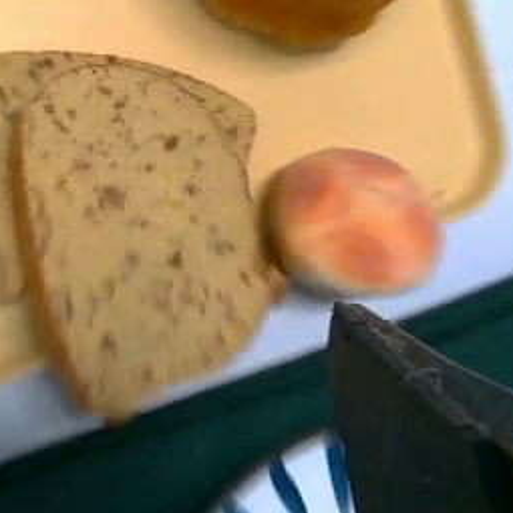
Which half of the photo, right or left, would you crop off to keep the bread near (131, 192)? right
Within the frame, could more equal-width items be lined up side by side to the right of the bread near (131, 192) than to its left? yes
